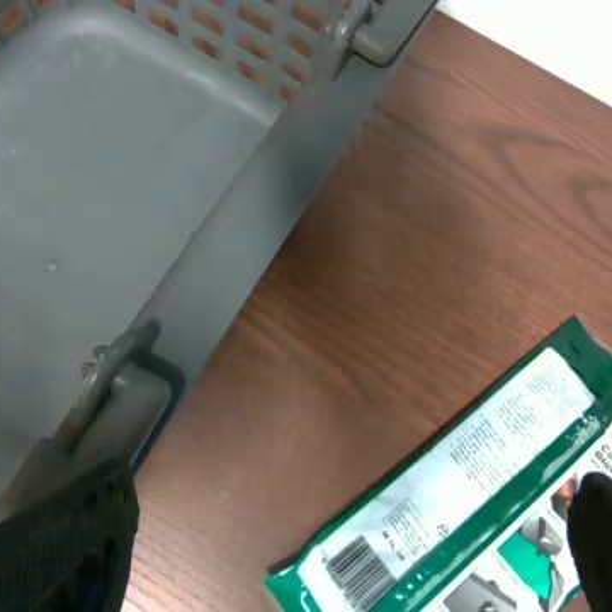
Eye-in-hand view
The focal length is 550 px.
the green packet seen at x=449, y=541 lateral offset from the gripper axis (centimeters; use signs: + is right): 6.7
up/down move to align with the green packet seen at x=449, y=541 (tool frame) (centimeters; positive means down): 22.1
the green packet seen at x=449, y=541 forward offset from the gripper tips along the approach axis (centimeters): 18.2
